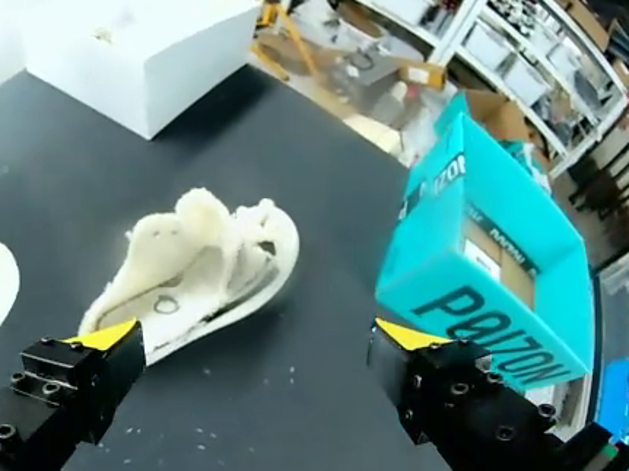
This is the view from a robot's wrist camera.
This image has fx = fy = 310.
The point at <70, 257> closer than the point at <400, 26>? yes
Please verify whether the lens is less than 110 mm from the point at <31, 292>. no
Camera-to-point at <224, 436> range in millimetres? I'd estimate 261 mm.
